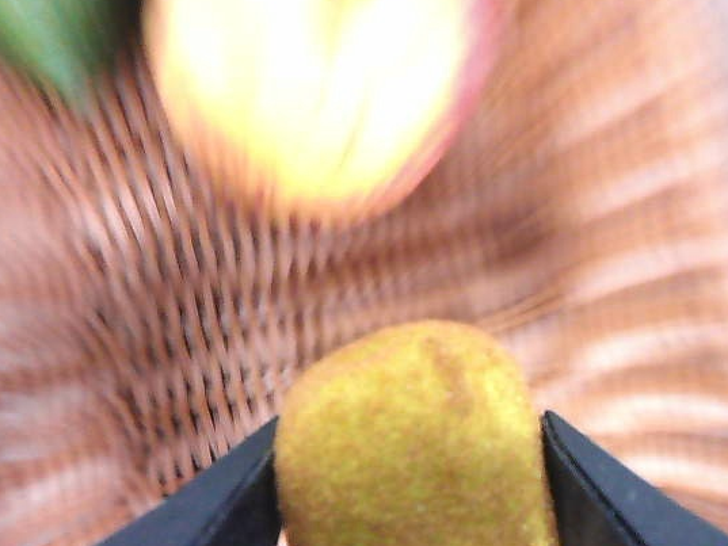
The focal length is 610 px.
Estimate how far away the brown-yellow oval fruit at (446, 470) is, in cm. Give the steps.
Real size: about 4.3 cm
Edges: (278, 492), (541, 458)
Size in pixels = sqrt((541 - 278)^2 + (492 - 458)^2) = 265 px
Distance = focal length * real size / size in pixels = 610 * 4.3 / 265 = 9.9 cm
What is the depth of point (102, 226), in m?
0.17
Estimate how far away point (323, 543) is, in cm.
9.6
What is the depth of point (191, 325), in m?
0.17
